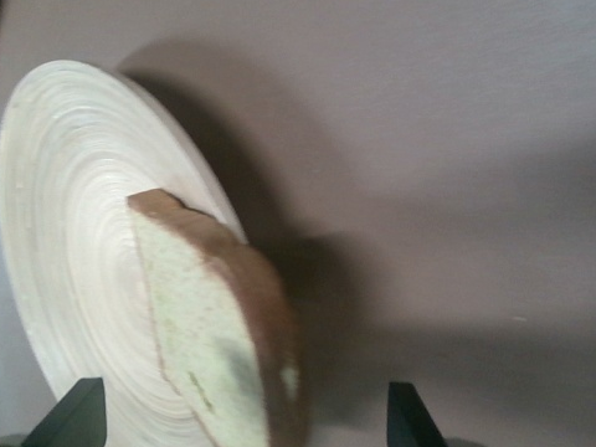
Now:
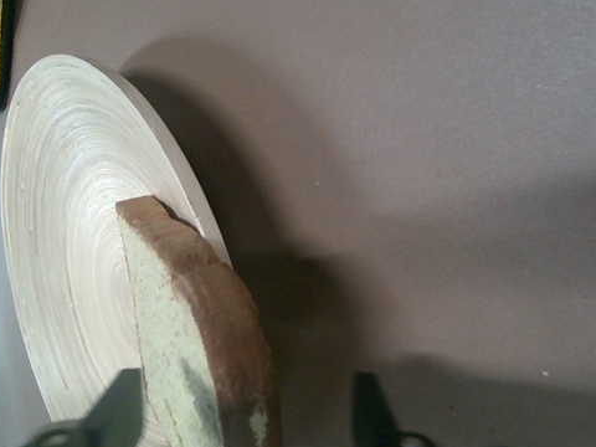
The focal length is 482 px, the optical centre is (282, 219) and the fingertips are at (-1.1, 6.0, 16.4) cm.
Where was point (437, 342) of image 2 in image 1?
[429, 300]
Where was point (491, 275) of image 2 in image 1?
[474, 241]
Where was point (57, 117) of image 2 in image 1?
[57, 118]
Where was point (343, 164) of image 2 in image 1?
[340, 153]
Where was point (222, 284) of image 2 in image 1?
[252, 262]
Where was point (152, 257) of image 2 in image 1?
[178, 244]
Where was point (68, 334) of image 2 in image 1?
[72, 325]
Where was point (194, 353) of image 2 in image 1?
[230, 322]
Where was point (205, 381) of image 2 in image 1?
[242, 345]
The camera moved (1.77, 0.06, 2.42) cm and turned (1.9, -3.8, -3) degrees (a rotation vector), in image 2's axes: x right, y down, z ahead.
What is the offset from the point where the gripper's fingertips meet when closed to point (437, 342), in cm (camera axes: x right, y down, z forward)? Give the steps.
Match in image 1: (429, 300)
Lens distortion: small
Without the rotation = (429, 300) rotated by (-1.9, 3.8, 3) degrees = (461, 327)
Disparity in x = 461 − 437 = 24 px
Pixels from centre = 461 − 282 = 179 px
Depth = (focal length × move right − pixels from centre × move ahead) / disparity = (482 × 1.77 − 179 × 2.42) / 24 = (853.14 − 433.18) / 24 = 419.96 / 24 = 17.5 cm
Right of the camera = (x − centre x) × depth / focal length = (437 − 282) × 17.5 / 482 = 5.6 cm
Down from the camera = (y − centre y) × depth / focal length = (342 − 219) × 17.5 / 482 = 4.5 cm
Offset = (right, down, depth) − fingertips = (5.6, 4.5, 17.5) − (-1.1, 6.0, 16.4) = (6.7, -1.5, 1.1) cm
Would closing now pinch that exact spot? no
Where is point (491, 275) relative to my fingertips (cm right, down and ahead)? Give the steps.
Match in image 1: (474, 241)
Lens distortion: small
Without the rotation = (474, 241) rotated by (-1.9, 3.8, 3) degrees = (511, 269)
Disparity in x = 511 − 491 = 20 px
Pixels from centre = 511 − 282 = 229 px
Depth = (focal length × move right − pixels from centre × move ahead) / disparity = (482 × 1.77 − 229 × 2.42) / 20 = (853.14 − 554.18) / 20 = 298.96 / 20 = 14.9 cm
Right of the camera = (x − centre x) × depth / focal length = (491 − 282) × 14.9 / 482 = 6.5 cm
Down from the camera = (y − centre y) × depth / focal length = (275 − 219) × 14.9 / 482 = 1.7 cm
Offset = (right, down, depth) − fingertips = (6.5, 1.7, 14.9) − (-1.1, 6.0, 16.4) = (7.6, -4.3, -1.5) cm
Would closing now pinch that exact spot? no
